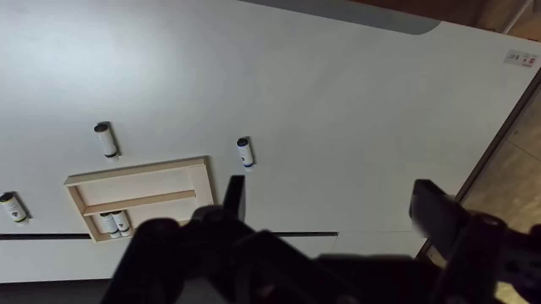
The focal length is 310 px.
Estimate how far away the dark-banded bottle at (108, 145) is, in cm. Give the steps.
Actual size ≈ 8.1 cm
Edge pixels: (99, 123), (114, 160)
Apparent size = √((114 - 99)² + (160 - 123)²) = 40 px
Depth = focal length × actual size / apparent size = 310 × 8.1 / 40 = 62.8 cm
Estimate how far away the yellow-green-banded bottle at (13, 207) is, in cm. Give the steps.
Actual size ≈ 8.1 cm
Edge pixels: (3, 194), (25, 224)
Apparent size = √((25 - 3)² + (224 - 194)²) = 37 px
Depth = focal length × actual size / apparent size = 310 × 8.1 / 37 = 67.9 cm
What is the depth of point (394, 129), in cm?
75.8
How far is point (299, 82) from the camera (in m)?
0.64
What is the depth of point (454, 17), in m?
0.64
